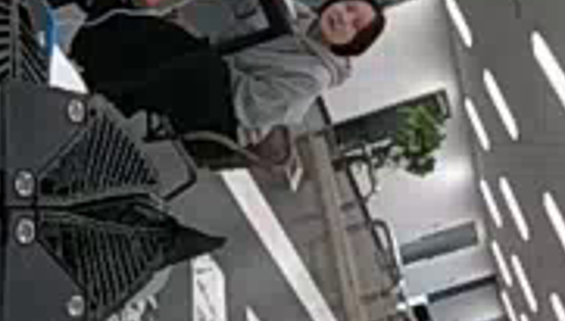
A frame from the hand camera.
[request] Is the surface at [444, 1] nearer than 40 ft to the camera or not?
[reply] yes
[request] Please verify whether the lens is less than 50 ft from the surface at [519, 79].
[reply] yes
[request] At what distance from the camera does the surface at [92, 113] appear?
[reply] 0.7 ft
